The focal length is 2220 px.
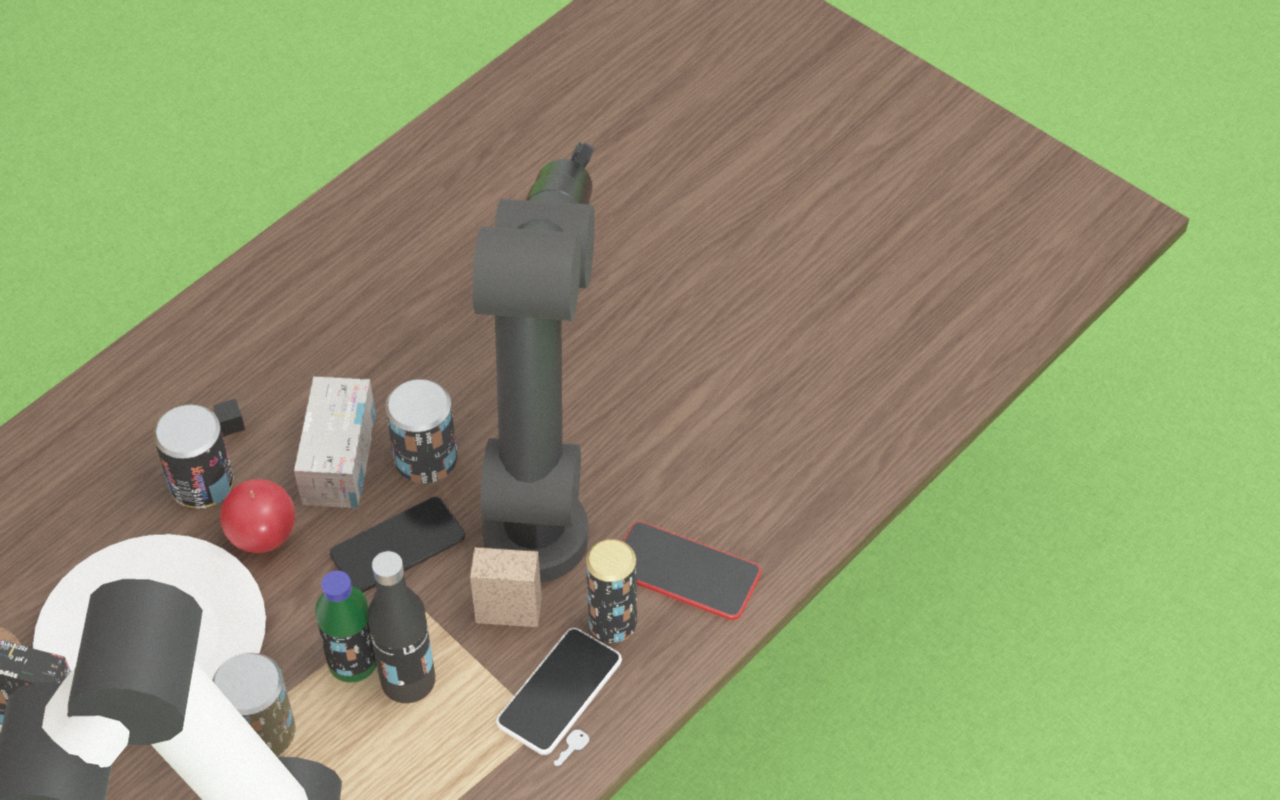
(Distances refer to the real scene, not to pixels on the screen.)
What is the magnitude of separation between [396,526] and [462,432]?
0.507 feet

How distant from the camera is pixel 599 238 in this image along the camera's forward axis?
2.80 m

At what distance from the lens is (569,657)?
242.1cm

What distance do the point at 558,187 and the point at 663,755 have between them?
1179 millimetres

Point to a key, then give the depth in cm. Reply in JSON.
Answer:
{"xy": [573, 745], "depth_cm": 236.2}

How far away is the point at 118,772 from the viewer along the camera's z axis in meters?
2.35

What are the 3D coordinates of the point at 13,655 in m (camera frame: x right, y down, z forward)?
(-0.627, 0.256, 2.220)

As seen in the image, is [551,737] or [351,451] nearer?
[551,737]

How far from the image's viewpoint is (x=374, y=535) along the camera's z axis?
2.52m

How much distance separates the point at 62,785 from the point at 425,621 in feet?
1.67

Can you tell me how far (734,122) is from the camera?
291.8 centimetres

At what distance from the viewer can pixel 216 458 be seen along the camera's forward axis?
8.197ft

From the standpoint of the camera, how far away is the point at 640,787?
329.0 cm

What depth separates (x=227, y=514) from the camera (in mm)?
2472

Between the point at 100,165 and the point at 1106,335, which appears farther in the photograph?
the point at 100,165

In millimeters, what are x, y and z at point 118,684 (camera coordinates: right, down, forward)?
(-440, 240, 1870)

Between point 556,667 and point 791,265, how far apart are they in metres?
0.64
